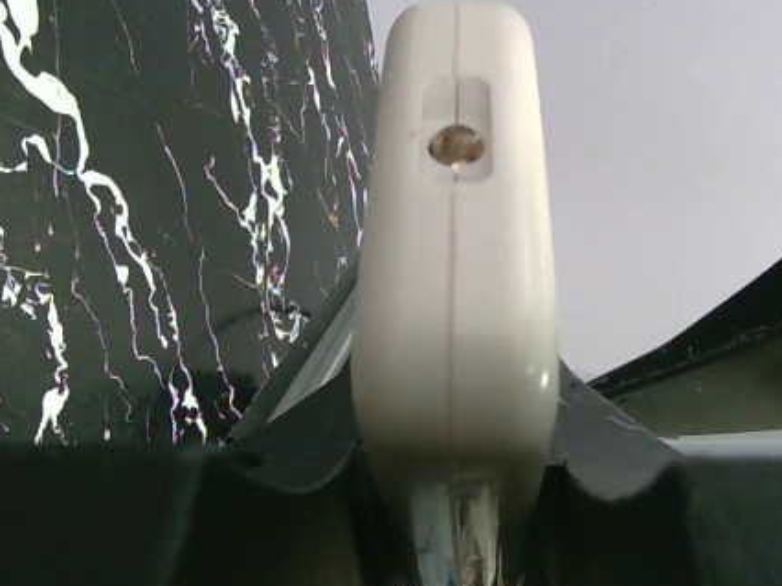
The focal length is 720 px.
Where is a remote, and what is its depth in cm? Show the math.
Position in the image: (454, 250)
Endpoints: (355, 333), (557, 333)
Span in pixels = 557 - 355 = 202 px
Actual span ≈ 1.7 cm
Depth = focal length × actual span / span in pixels = 720 × 1.7 / 202 = 6.1 cm
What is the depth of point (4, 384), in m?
0.217
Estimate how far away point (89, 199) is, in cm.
25.9
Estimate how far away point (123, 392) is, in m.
0.271
